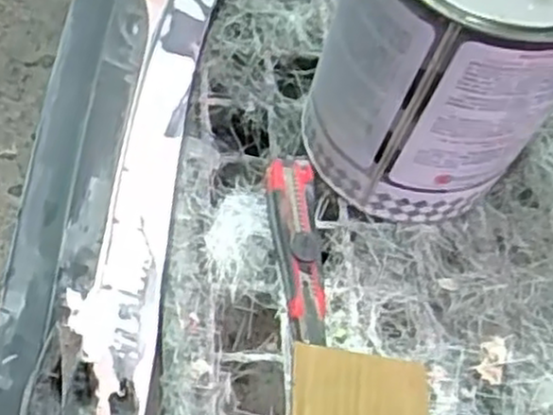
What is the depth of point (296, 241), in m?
0.54
